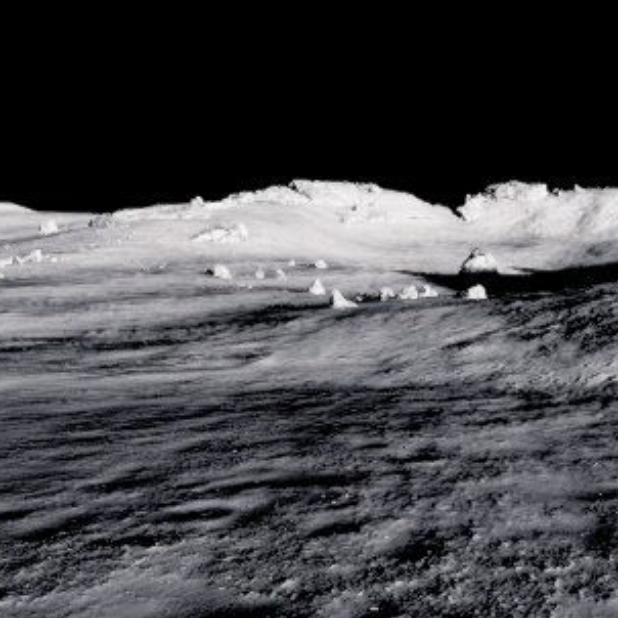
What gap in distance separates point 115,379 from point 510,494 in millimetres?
15878

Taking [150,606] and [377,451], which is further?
[377,451]

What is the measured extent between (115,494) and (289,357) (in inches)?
660

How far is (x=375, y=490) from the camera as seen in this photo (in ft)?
29.0

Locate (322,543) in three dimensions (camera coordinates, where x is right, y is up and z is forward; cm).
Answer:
(17, -259, 697)

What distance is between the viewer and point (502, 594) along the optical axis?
5.64 metres

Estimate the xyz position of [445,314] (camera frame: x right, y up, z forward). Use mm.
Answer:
(6597, -402, 30806)

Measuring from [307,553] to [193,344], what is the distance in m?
23.7

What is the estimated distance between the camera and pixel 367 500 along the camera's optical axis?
8400 millimetres

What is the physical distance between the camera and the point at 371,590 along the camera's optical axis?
19.1 ft

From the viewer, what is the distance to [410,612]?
5.37m

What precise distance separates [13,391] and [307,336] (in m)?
13.2

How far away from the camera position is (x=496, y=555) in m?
6.52

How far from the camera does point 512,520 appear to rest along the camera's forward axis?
7539mm

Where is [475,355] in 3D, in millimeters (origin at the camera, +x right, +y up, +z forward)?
(6130, -1784, 23251)

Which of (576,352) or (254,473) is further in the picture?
(576,352)

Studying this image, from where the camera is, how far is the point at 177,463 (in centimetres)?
1059

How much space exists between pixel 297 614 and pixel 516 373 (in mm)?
16319

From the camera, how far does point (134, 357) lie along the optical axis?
89.6 ft

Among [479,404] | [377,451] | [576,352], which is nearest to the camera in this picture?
[377,451]

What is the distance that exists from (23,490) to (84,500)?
1202 mm

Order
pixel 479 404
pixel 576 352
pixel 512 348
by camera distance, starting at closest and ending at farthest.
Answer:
1. pixel 479 404
2. pixel 576 352
3. pixel 512 348
